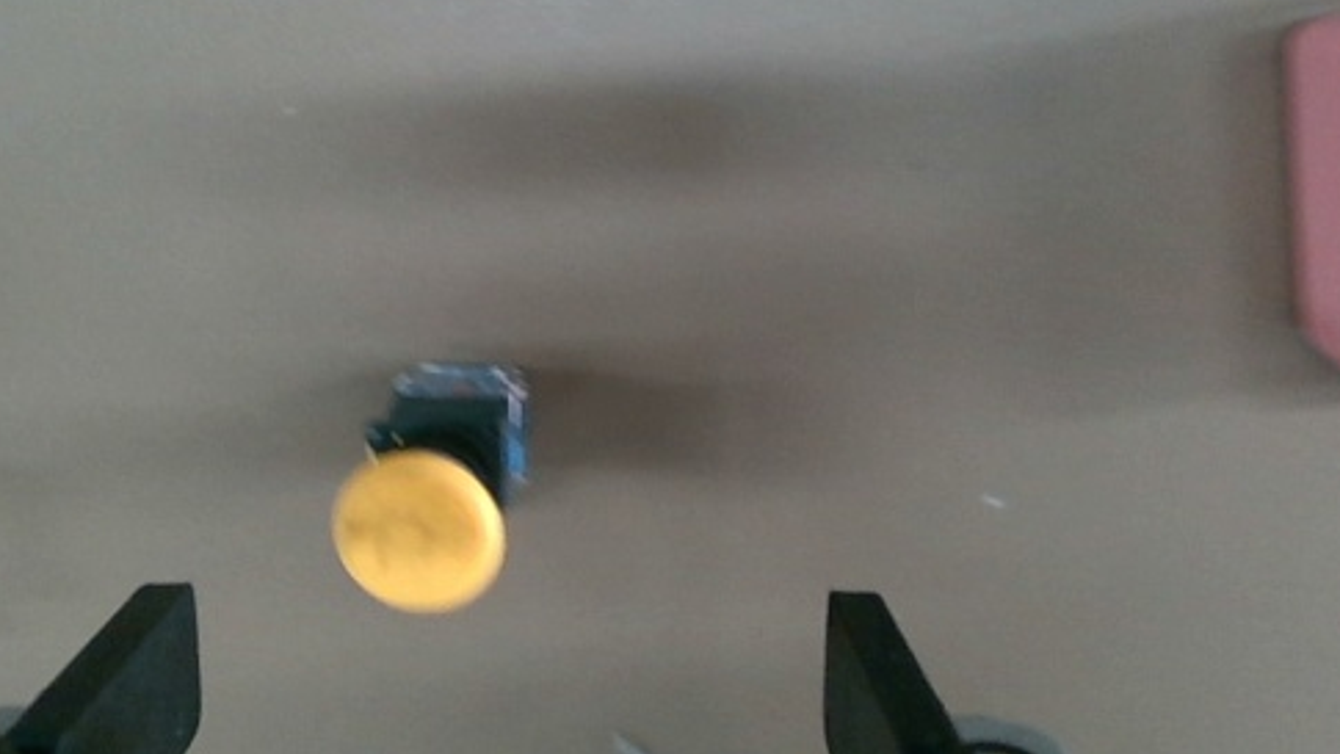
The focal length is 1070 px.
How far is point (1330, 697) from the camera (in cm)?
33.2
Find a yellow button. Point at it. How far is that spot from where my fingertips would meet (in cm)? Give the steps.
Where the fingertips would meet: pixel (522, 619), depth ~ 16.4 cm
Yellow button: pixel (415, 523), depth ~ 24.7 cm
Ahead = object depth - fingertip depth = 24.7 - 16.4 = 8.3 cm
Right of the fingertips ~ -3.0 cm
Down from the fingertips ~ 0.8 cm
Total distance = sqrt(ahead**2 + right**2 + down**2) = sqrt(8.3**2 + (-3.0)**2 + 0.8**2) = 8.9 cm
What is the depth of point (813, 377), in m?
0.316
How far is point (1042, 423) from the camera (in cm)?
31.6
